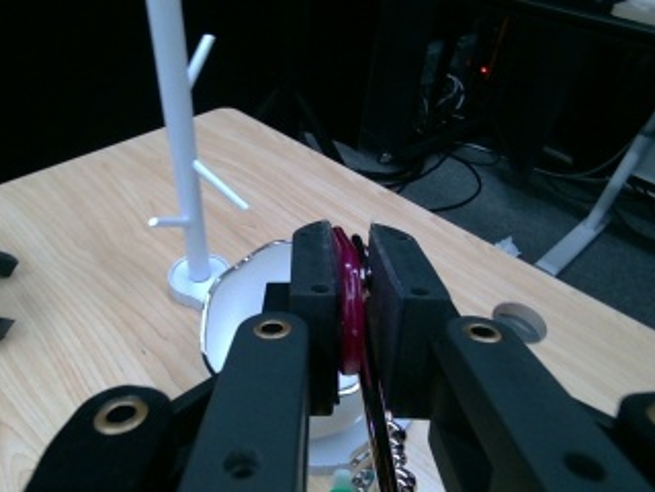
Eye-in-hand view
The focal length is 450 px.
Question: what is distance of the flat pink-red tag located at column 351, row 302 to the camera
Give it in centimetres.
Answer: 9.3 centimetres

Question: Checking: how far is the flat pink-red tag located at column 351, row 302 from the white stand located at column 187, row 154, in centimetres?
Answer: 27.0 centimetres

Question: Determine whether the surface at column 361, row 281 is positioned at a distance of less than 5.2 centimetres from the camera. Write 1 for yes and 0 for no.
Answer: 0

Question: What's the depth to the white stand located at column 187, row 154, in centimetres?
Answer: 32.7 centimetres

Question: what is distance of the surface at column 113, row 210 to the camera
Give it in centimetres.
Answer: 50.3 centimetres

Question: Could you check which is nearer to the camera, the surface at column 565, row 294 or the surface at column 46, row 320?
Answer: the surface at column 46, row 320

